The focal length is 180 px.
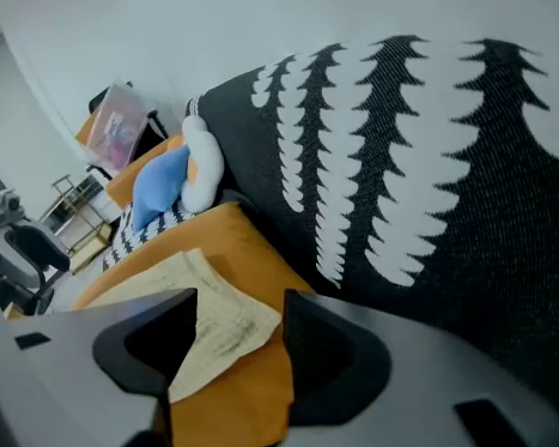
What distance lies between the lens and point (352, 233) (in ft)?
0.534

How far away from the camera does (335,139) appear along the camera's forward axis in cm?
13.6

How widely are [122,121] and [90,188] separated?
3.484ft

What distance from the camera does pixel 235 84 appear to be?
0.264m

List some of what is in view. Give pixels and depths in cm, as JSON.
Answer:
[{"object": "shorts", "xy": [219, 319], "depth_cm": 14.8}]

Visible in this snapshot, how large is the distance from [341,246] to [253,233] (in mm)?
151

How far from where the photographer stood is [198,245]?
270 millimetres

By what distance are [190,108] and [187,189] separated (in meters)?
0.370

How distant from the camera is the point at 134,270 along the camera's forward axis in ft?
0.894

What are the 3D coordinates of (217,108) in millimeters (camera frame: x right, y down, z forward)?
(-137, -267, 352)

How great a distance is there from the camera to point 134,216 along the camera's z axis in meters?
0.507

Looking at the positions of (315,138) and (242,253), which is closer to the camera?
(315,138)

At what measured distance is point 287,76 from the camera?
0.511ft

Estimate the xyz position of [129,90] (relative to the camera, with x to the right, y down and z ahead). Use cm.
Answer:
(-92.8, -85.0, 72.0)

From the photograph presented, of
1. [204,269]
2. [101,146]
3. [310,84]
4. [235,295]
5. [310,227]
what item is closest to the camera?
[310,84]

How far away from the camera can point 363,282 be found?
0.179 metres

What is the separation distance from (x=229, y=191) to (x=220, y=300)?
0.366 m

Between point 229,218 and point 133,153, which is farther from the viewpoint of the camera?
point 133,153
